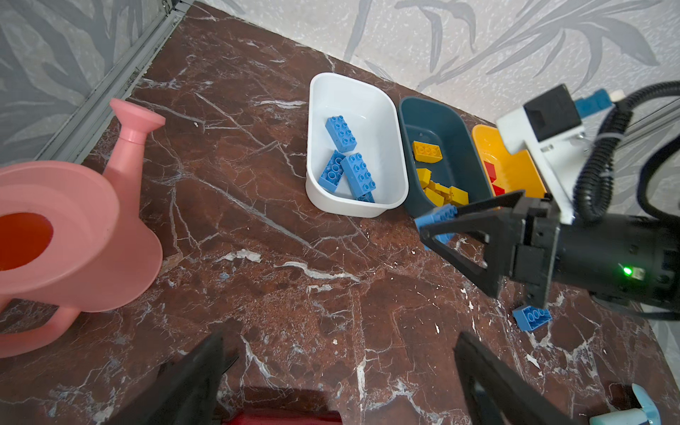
> Gripper shoves the blue brick at (362, 183) sideways, camera view: which way does it go, right or left?
right
> If the gripper's lateral error is its position minus the blue brick at (362, 183)'s, with leftward positive in the camera view, is that error negative or positive?
positive
